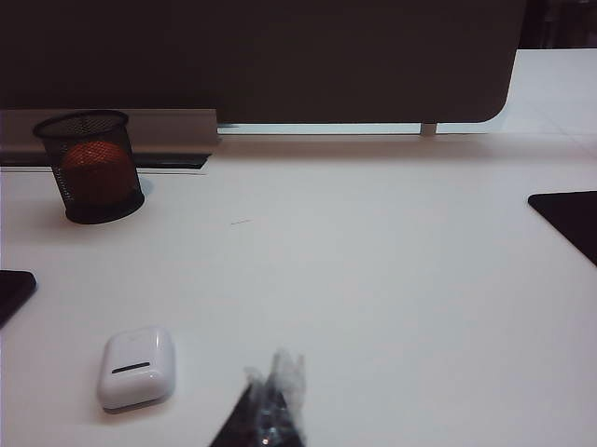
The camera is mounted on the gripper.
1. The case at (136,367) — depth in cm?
26.0
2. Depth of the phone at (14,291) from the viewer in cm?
34.6
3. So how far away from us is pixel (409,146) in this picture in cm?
62.2
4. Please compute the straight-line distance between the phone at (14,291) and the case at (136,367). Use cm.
16.2
